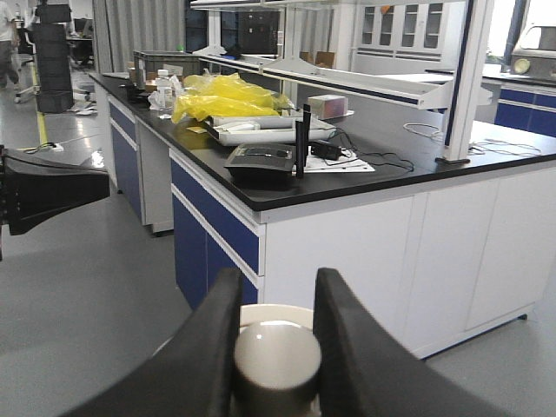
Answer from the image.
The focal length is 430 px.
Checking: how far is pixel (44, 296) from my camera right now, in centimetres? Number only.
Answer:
195.5
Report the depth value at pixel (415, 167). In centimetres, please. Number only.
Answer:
132.2
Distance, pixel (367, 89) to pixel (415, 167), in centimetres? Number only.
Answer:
33.3
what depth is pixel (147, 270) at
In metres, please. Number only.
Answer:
2.169
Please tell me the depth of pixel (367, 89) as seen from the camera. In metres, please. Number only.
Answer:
1.468
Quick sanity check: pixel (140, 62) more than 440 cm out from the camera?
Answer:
Nope.
